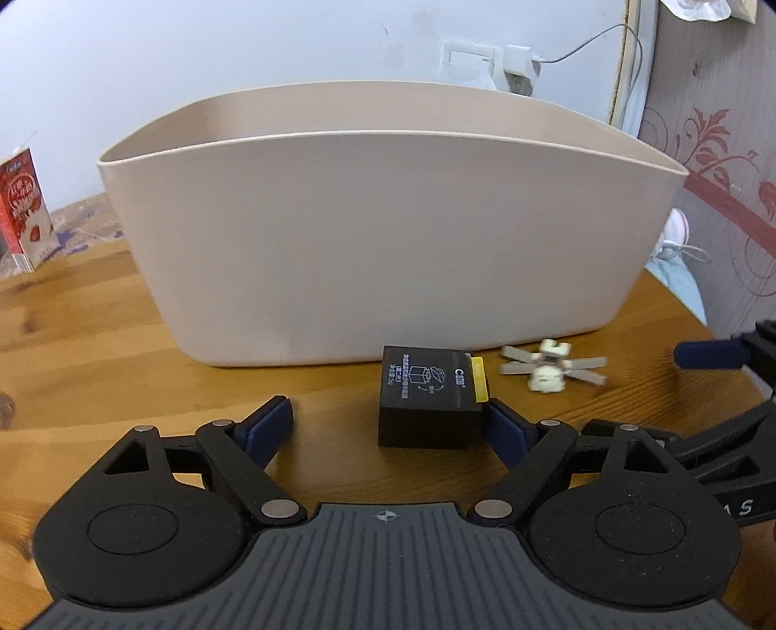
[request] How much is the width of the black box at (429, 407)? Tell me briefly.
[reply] Best guess: 3.6cm.
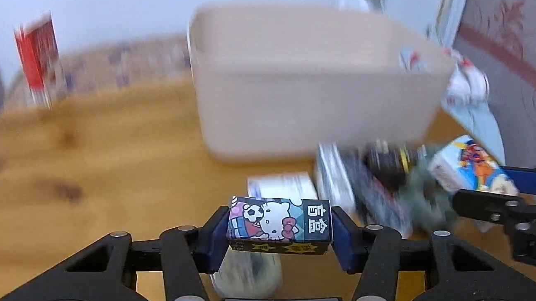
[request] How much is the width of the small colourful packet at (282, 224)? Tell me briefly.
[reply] Best guess: 2.5cm.
